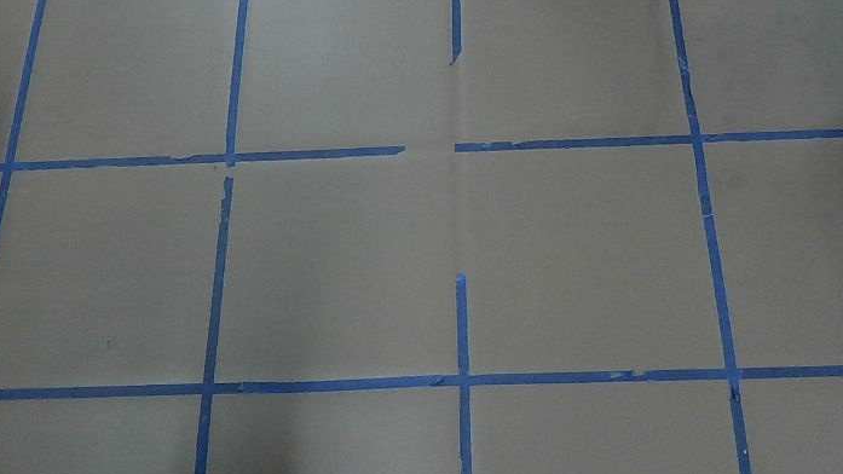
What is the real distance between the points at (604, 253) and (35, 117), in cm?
63.0
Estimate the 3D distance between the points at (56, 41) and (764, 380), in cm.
83.2
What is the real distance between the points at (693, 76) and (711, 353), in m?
0.294
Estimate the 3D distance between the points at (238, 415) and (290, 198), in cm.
21.8
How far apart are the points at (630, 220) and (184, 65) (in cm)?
51.5
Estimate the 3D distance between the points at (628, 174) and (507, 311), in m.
0.190
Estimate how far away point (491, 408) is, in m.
0.773
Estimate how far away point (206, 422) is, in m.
0.781
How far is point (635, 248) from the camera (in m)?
0.831
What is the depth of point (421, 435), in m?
0.767
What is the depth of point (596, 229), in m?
0.839
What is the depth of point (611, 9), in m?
0.946
